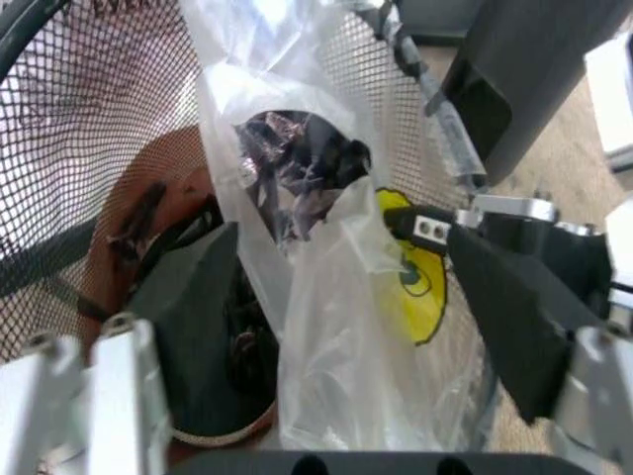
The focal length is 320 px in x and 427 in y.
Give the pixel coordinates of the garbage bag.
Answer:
[327, 298]

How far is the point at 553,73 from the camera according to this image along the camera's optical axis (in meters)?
0.586

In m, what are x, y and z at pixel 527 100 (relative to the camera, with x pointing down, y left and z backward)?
(-0.204, -0.415, -0.625)

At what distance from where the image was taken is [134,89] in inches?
13.06

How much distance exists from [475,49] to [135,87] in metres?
0.635

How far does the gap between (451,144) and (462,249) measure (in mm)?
77

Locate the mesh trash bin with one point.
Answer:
(89, 149)

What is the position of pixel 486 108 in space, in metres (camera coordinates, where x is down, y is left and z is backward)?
(-0.206, -0.356, -0.669)

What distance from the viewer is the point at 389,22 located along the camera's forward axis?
18.4 centimetres

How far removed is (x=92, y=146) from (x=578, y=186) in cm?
103.7

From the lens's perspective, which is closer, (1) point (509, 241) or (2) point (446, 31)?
(1) point (509, 241)

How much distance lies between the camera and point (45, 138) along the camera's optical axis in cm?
31.0

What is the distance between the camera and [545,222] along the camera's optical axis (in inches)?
4.84

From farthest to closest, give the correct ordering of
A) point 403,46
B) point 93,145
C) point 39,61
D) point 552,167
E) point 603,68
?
1. point 552,167
2. point 93,145
3. point 39,61
4. point 403,46
5. point 603,68

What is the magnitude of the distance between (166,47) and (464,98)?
605mm

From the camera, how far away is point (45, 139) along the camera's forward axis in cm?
31.1

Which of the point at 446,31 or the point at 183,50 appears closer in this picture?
the point at 183,50

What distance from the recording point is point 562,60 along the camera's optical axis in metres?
0.571

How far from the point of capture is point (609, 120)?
13.1cm
